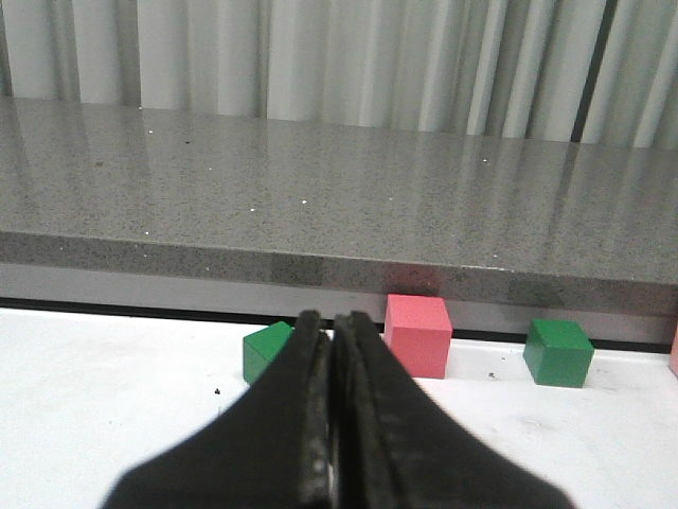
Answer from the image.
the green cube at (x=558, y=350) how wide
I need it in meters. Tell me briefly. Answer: About 0.066 meters across.
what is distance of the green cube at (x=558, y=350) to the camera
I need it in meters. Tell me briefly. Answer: It's 0.518 meters away.
